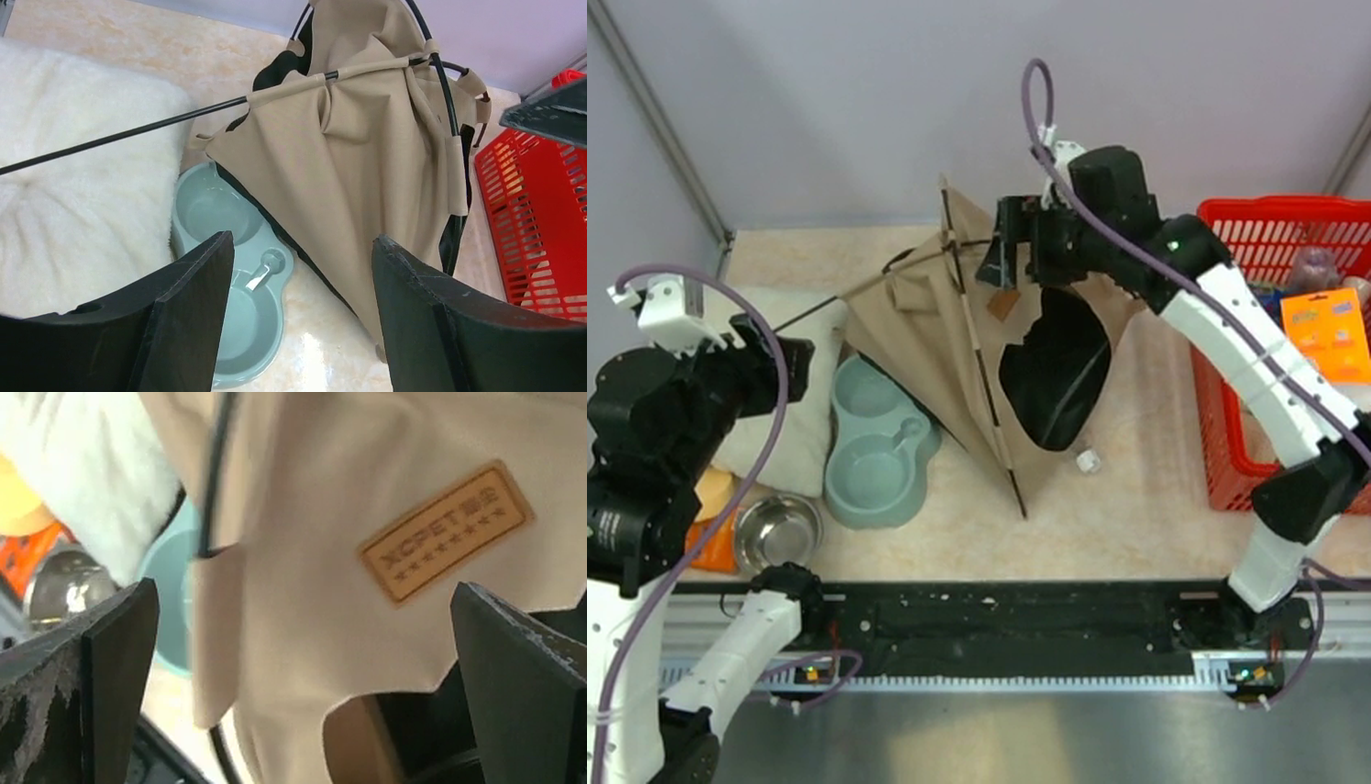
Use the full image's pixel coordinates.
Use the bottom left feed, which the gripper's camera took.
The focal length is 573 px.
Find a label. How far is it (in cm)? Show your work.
Location: (445, 531)
Edges: (375, 577), (516, 486)
Span in the image = √((516 - 375)² + (577 - 486)²) = 168 px
Real span ≈ 6.6 cm
Depth = focal length · real span / span in the image = 573 · 6.6 / 168 = 22.5 cm
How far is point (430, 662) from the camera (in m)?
0.24
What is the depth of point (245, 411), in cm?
19.6
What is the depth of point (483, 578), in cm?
23.7
